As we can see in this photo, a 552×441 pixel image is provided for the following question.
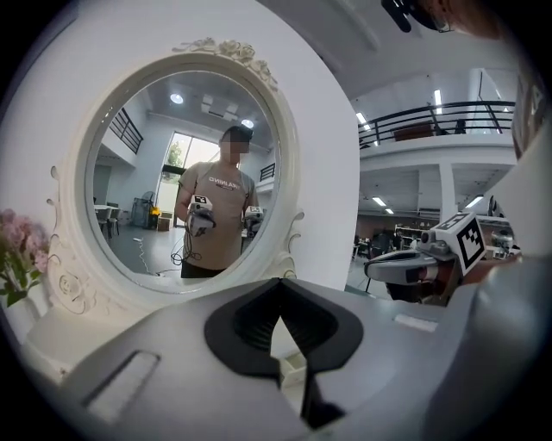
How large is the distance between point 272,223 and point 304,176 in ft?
0.597

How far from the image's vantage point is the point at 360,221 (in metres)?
4.666

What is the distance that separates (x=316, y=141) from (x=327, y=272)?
0.541 meters

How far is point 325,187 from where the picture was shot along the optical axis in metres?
0.469

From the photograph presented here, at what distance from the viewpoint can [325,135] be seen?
1.511 ft

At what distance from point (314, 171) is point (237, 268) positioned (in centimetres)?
37.2

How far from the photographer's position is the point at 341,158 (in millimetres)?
565

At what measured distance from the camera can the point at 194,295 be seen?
223 mm

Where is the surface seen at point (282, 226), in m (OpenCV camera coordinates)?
(0.013, 0.022, 0.319)

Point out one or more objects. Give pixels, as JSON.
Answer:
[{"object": "railed balcony", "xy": [448, 112]}, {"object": "mirror", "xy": [129, 198]}]

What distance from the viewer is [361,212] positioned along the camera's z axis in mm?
4607

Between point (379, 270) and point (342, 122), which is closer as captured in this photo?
point (379, 270)

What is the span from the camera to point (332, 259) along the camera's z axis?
56.0cm

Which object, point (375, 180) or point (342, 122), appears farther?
point (375, 180)

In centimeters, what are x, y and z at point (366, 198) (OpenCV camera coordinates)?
(306.2, -67.3, 390.9)

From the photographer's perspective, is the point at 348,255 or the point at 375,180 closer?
the point at 348,255

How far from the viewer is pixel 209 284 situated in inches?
9.85

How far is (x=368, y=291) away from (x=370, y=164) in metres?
2.739
